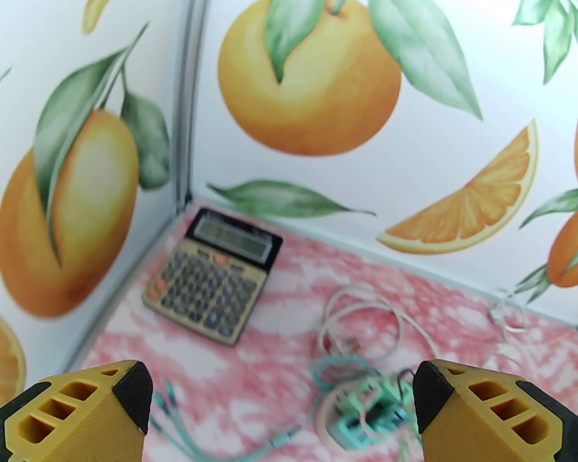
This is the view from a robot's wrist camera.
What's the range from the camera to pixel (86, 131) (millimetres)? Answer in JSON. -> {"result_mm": 285}
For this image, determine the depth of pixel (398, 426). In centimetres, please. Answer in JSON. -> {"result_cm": 25.3}
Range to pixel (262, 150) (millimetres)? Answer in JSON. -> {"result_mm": 504}
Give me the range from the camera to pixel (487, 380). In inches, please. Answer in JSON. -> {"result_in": 2.5}
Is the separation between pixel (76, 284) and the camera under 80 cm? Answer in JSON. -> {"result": true}
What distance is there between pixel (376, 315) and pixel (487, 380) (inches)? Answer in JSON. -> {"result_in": 15.9}
